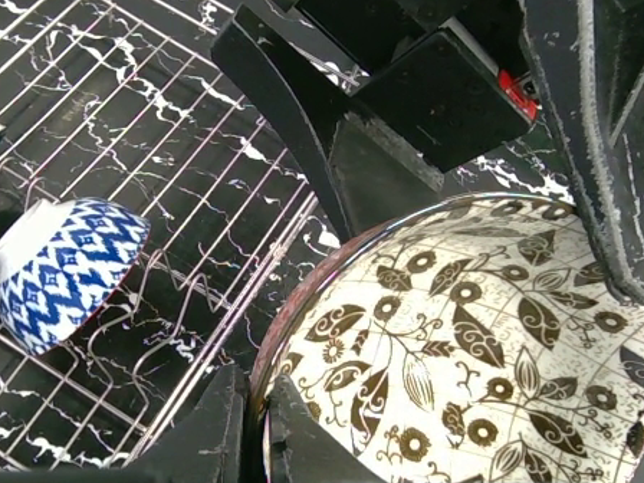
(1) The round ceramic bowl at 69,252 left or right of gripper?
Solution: Left.
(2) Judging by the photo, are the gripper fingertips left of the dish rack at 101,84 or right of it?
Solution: Right.
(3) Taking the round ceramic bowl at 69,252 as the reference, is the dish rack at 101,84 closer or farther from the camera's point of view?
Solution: Farther.
